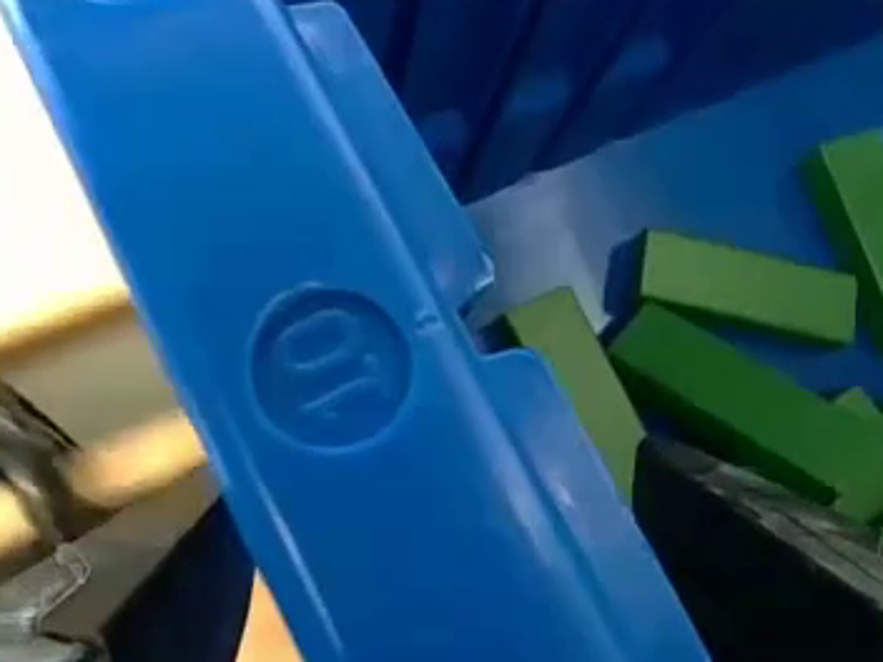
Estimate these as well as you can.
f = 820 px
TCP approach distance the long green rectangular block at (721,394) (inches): 5
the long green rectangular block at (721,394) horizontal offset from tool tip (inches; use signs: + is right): +4
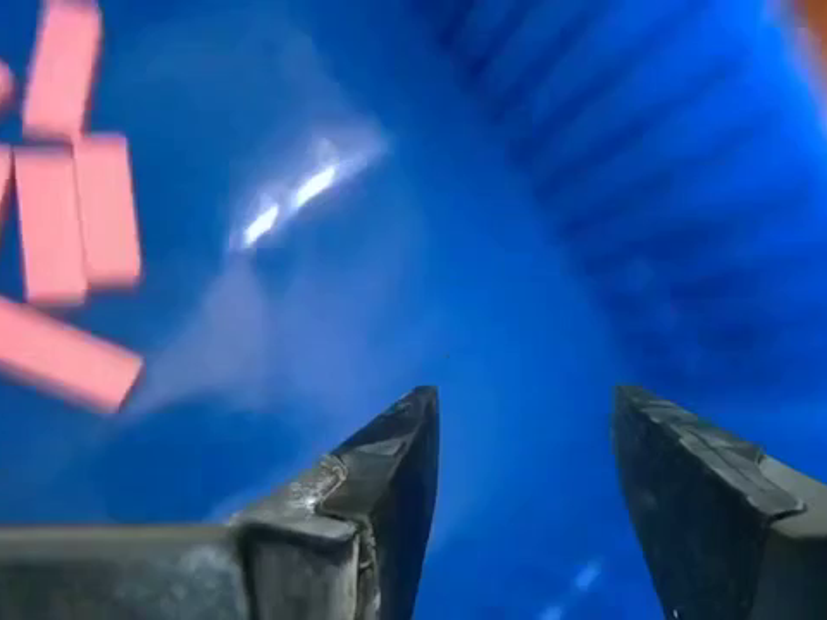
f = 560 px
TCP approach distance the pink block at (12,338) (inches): 6
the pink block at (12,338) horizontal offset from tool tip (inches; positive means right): -9
